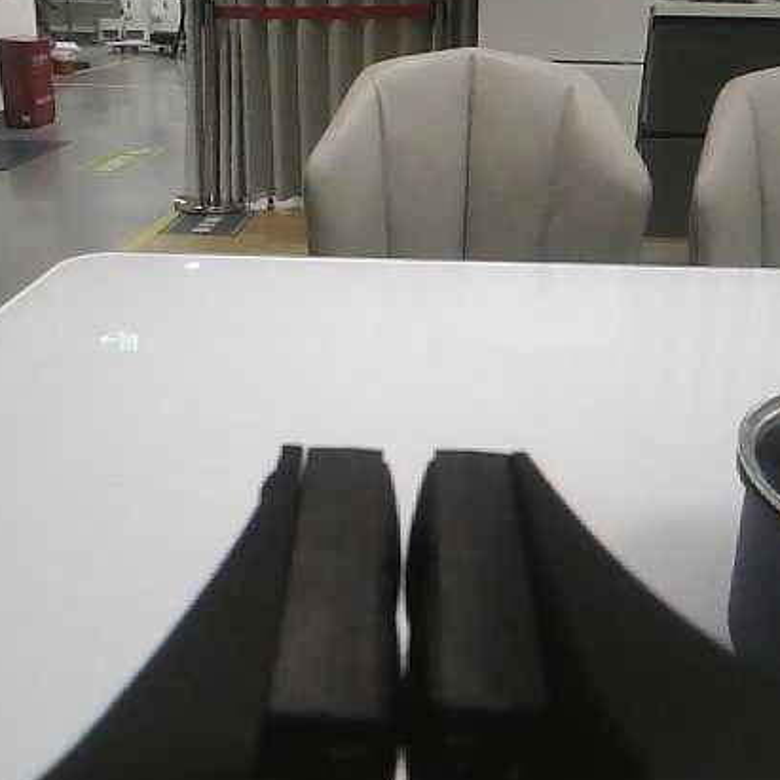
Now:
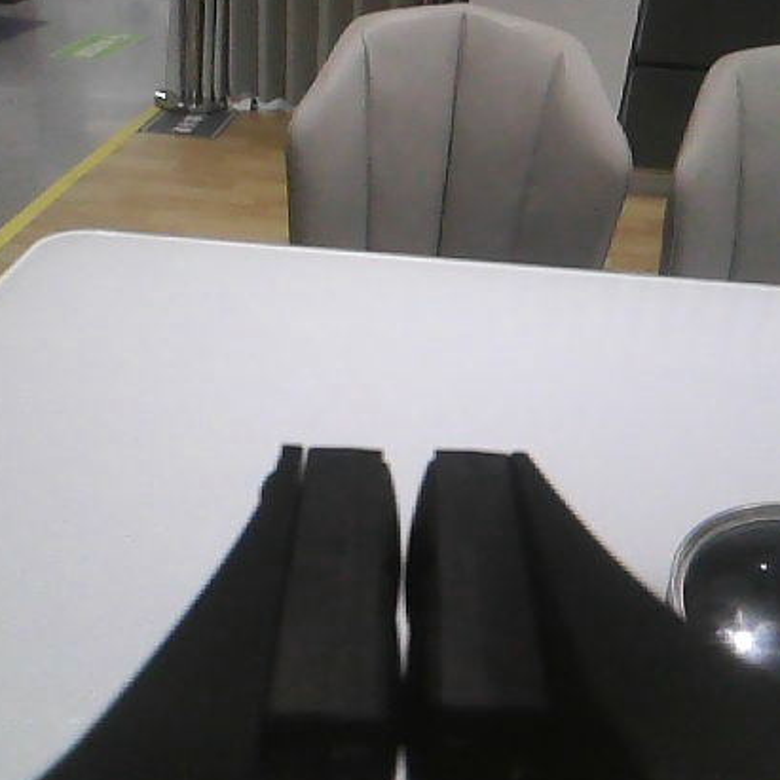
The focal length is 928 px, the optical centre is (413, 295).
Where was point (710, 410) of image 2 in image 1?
[758, 367]
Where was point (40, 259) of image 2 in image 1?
[61, 275]
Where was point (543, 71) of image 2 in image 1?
[555, 103]
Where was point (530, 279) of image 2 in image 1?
[557, 273]
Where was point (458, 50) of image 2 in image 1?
[469, 89]
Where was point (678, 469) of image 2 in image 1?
[731, 414]
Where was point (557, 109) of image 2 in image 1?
[570, 137]
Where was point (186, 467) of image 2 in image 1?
[213, 431]
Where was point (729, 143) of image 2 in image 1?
[747, 158]
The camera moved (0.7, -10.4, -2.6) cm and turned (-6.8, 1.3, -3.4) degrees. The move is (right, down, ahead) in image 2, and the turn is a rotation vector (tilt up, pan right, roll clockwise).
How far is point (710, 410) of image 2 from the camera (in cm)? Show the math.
In image 1: (758, 367)
Lens distortion: small
With the camera's turn undone = (758, 367) rotated by (6.8, -1.3, 3.4) degrees = (732, 276)
Shift in y = 276 − 410 = -134 px
Pixels from centre = 276 − 295 = -19 px
Depth = (focal length × move down − pixels from centre × move ahead) ÷ shift = (928 × (-10.4) − (-19) × (-2.6)) ÷ (-134) = (-9651.2 − 49.4) ÷ (-134) = -9700.6 ÷ (-134) = 72.4 cm
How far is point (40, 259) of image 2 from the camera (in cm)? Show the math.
In image 1: (61, 275)
Lens distortion: small
With the camera's turn undone = (61, 275) rotated by (6.8, -1.3, 3.4) degrees = (38, 141)
Shift in y = 141 − 259 = -118 px
Pixels from centre = 141 − 295 = -154 px
Depth = (focal length × move down − pixels from centre × move ahead) ÷ shift = (928 × (-10.4) − (-154) × (-2.6)) ÷ (-118) = (-9651.2 − 400.4) ÷ (-118) = -10051.6 ÷ (-118) = 85.2 cm
